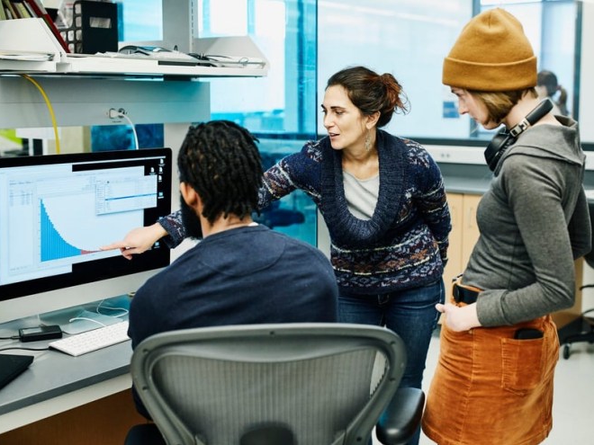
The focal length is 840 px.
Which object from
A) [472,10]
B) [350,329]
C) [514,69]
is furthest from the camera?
[472,10]

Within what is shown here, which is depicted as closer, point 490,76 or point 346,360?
point 346,360

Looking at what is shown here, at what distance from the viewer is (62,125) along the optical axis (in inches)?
93.3

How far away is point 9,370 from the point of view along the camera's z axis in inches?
65.7

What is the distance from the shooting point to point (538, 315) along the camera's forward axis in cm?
163

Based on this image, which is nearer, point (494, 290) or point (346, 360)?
point (346, 360)

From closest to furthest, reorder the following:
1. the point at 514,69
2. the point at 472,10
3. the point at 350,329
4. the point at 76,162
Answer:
the point at 350,329, the point at 514,69, the point at 76,162, the point at 472,10

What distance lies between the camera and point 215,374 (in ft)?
4.15

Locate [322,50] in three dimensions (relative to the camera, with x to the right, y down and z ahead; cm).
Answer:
(17, -117, 569)

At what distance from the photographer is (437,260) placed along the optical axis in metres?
2.34

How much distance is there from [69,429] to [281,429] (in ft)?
3.82

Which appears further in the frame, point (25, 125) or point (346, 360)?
point (25, 125)

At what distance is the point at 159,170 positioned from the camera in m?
2.20

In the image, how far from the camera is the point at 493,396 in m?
1.71

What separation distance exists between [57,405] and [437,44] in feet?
13.7

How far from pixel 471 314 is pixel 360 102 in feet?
2.58

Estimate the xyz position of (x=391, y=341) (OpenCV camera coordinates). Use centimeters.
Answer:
(14, 18, 127)

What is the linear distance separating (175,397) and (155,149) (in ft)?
3.25

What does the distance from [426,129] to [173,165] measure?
3.22 meters

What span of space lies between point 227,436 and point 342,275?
3.41 feet

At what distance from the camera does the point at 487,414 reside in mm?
1721

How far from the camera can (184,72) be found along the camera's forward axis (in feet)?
7.70

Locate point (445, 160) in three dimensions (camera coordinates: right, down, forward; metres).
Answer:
(0.89, -0.37, 4.99)
